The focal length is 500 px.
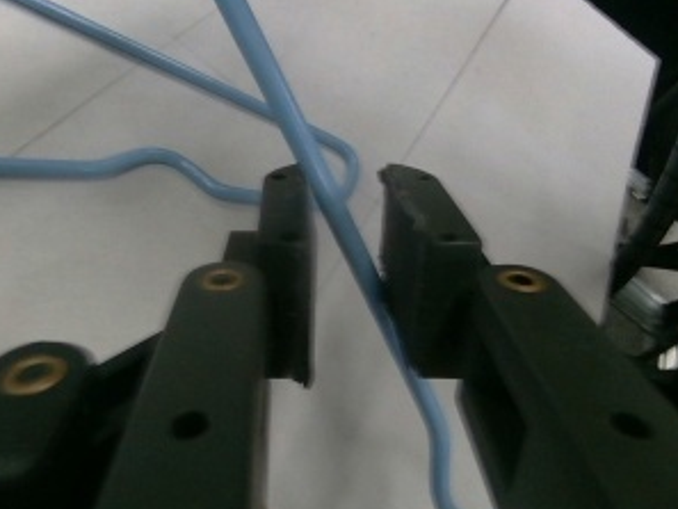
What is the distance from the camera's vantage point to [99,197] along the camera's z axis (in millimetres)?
133

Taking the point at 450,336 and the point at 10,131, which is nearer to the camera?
the point at 450,336

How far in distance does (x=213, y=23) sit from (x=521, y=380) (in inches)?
6.60

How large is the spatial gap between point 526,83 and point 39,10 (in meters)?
0.219

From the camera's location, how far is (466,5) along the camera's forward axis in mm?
263

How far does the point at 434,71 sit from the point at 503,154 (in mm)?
49

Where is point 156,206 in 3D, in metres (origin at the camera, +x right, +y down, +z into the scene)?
(-0.053, -0.014, 0.140)

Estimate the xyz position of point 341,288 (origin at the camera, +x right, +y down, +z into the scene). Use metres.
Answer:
(0.001, 0.011, 0.159)

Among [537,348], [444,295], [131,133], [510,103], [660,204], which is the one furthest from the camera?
[510,103]

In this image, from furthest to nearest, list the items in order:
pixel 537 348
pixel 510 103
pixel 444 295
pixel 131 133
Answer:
pixel 510 103
pixel 131 133
pixel 444 295
pixel 537 348

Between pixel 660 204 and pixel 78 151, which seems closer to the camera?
pixel 78 151

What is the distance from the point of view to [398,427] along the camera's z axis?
0.149 meters

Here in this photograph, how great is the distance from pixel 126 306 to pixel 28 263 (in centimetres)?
2.6

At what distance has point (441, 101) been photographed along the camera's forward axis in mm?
221

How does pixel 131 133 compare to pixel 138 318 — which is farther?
pixel 131 133

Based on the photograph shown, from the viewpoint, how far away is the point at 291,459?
0.425ft

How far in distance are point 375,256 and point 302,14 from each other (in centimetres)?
10.8

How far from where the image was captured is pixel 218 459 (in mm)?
48

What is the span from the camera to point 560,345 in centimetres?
6.7

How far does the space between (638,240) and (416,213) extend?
0.168 metres

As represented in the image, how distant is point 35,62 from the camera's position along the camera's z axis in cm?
14.0

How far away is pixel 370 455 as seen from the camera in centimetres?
14.1

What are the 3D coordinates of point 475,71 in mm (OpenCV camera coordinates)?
(66, -89, 242)
